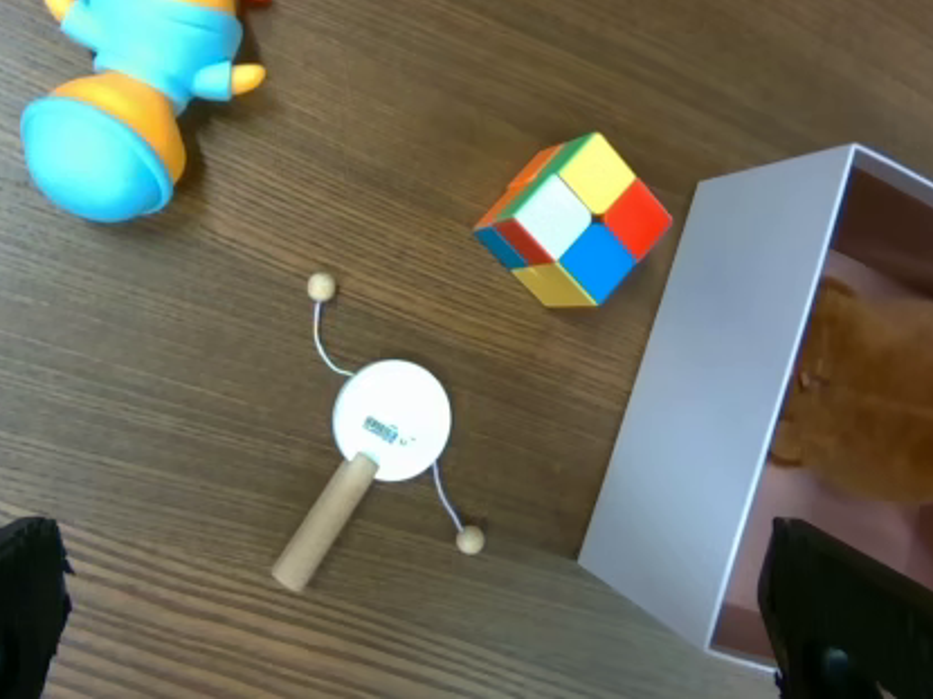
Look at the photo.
- If the brown plush is tapped gently on its left side as the camera sees it, so it shifts a bit, are the short wooden handle and the brown plush closer together or further apart afterwards?
= further apart
- Suppose I rotate this shot 90° clockwise to make it portrait. Will the brown plush sit higher or lower in the frame than the short wooden handle?
= lower
